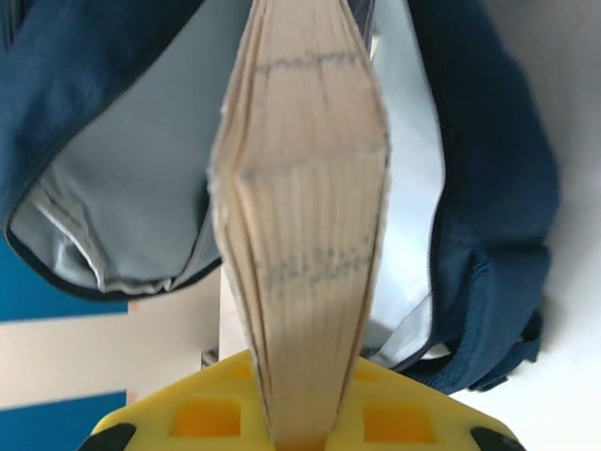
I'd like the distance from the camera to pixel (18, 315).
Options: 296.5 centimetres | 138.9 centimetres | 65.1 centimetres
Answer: 65.1 centimetres
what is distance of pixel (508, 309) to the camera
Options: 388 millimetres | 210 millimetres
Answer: 210 millimetres
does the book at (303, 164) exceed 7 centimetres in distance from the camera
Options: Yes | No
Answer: No
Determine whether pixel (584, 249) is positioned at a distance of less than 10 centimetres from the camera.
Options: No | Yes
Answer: No
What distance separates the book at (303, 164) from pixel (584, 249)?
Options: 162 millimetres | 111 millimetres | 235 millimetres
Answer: 235 millimetres
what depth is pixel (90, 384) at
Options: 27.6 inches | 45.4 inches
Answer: 27.6 inches
